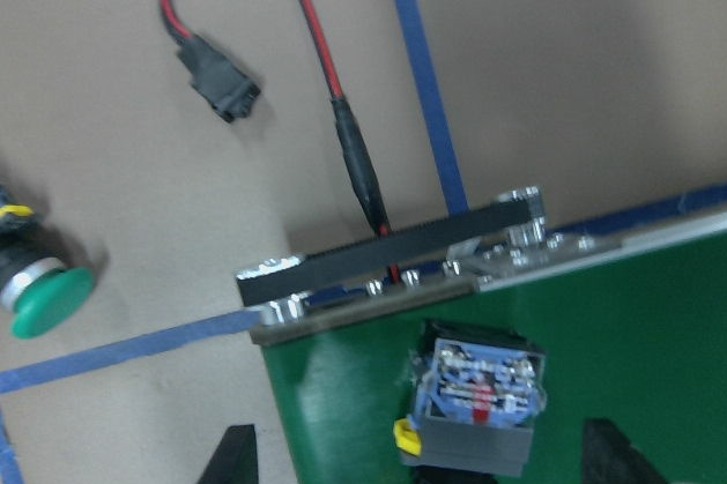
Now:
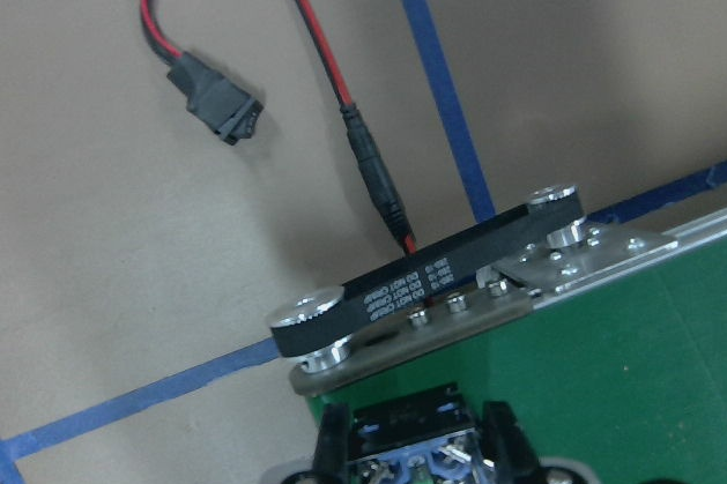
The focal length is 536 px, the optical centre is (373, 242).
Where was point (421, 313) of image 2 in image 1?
[377, 285]
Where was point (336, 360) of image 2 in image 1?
[293, 316]
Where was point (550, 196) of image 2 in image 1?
[514, 193]
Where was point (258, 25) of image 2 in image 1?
[265, 19]
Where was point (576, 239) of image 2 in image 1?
[536, 240]
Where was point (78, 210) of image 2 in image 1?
[83, 169]
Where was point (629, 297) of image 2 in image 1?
[572, 289]
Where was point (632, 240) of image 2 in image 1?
[584, 240]
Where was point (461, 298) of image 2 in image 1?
[416, 275]
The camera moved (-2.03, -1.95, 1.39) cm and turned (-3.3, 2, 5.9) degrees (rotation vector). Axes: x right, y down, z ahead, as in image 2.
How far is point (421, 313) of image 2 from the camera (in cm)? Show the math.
In image 1: (377, 285)
Lens distortion: small
Corrected for the turn = (377, 285) rotated by (3.3, -2, -5.9) degrees = (361, 254)
Shift in x = 361 − 421 = -60 px
Pixels from centre = 361 − 373 = -12 px
Depth = (focal length × move right − pixels from centre × move ahead) ÷ shift = (536 × (-2.03) − (-12) × 1.39) ÷ (-60) = (-1088.08 − (-16.68)) ÷ (-60) = -1071.4 ÷ (-60) = 17.9 cm
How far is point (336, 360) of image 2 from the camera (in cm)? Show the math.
In image 1: (293, 316)
Lens distortion: small
Corrected for the turn = (293, 316) rotated by (3.3, -2, -5.9) degrees = (281, 294)
Shift in y = 294 − 360 = -66 px
Pixels from centre = 294 − 242 = 52 px
Depth = (focal length × move down − pixels from centre × move ahead) ÷ shift = (536 × (-1.95) − 52 × 1.39) ÷ (-66) = (-1045.2 − 72.28) ÷ (-66) = -1117.48 ÷ (-66) = 16.9 cm
